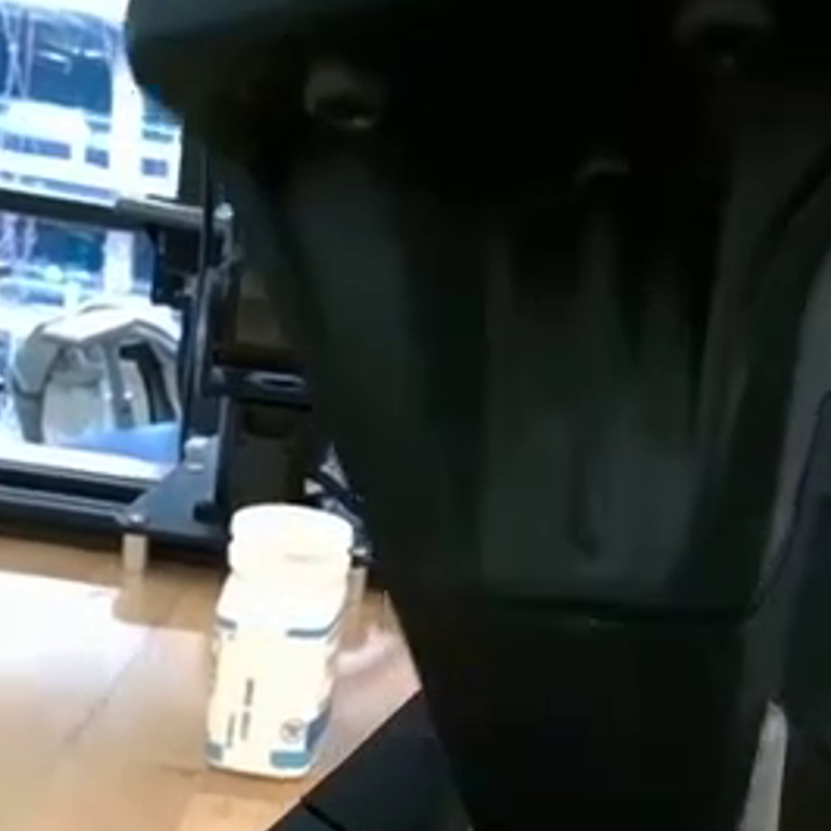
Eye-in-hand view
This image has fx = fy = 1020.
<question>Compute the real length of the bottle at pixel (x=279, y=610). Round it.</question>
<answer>From one end to the other, the bottle at pixel (x=279, y=610) is roughly 4 in.</answer>
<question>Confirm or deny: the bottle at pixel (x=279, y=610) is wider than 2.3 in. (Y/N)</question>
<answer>N</answer>
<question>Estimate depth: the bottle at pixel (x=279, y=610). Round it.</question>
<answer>In this image, the depth of the bottle at pixel (x=279, y=610) is roughly 13 in.</answer>
